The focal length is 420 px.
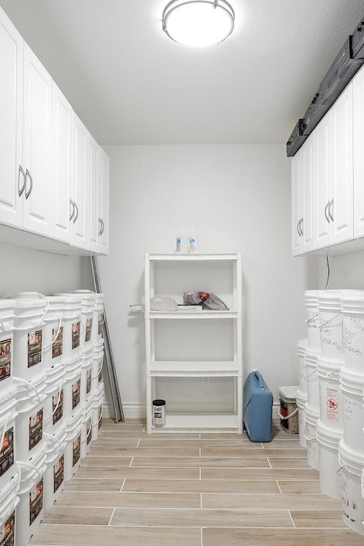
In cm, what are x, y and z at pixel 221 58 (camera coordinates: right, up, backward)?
(24, 127, -252)

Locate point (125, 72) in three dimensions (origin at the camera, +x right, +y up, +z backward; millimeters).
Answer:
(-353, 1263, -2707)

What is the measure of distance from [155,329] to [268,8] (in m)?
2.75

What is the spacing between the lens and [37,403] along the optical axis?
210 cm

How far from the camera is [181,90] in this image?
2.95 metres

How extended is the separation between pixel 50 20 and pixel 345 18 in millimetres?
1519

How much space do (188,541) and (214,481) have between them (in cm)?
66

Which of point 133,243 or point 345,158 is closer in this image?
point 345,158

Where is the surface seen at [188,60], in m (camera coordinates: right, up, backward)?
(0.04, 1.26, -2.55)

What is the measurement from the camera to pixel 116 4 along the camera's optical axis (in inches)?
81.5

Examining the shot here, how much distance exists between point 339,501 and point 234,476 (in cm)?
66

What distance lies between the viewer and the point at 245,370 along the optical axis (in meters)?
4.03

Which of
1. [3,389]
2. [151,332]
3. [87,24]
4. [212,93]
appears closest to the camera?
[3,389]

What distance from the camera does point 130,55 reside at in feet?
8.23

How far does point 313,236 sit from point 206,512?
73.4 inches

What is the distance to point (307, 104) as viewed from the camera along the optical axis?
319 cm

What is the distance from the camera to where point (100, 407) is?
3.52m

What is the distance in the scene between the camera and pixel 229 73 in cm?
270

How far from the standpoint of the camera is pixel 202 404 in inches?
157

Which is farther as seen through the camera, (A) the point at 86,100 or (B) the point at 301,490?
(A) the point at 86,100

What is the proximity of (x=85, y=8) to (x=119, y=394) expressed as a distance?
3.07 m

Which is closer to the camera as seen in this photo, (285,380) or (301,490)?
(301,490)

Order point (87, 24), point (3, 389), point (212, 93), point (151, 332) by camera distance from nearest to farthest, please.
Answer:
point (3, 389)
point (87, 24)
point (212, 93)
point (151, 332)
